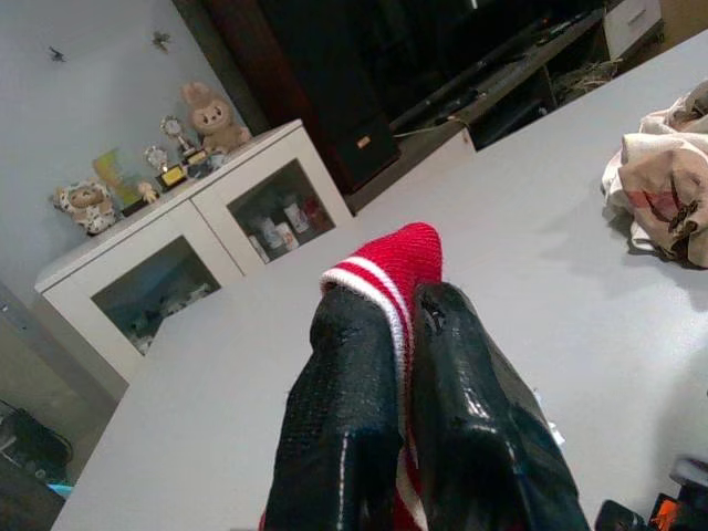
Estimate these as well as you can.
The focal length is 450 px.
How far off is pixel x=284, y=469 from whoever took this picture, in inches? 2.4
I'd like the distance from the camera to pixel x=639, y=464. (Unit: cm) 27.2
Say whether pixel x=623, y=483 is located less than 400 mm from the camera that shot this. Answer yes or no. yes
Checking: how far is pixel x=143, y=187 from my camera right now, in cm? 131.4
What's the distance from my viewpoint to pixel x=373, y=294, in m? 0.080
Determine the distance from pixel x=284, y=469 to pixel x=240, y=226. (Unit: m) 1.218
